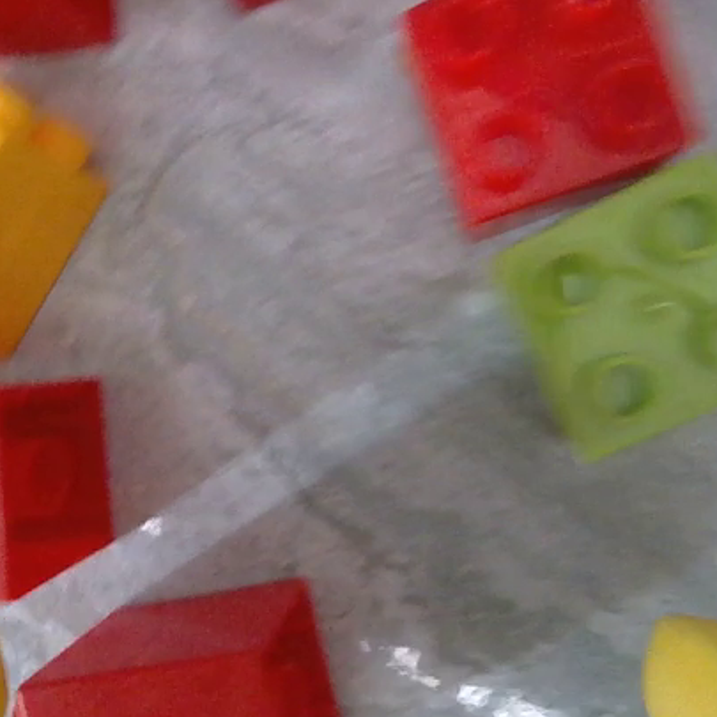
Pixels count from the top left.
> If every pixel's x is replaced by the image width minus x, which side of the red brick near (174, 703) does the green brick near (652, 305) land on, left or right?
Left
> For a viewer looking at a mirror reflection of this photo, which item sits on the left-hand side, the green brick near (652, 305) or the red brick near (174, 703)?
The green brick
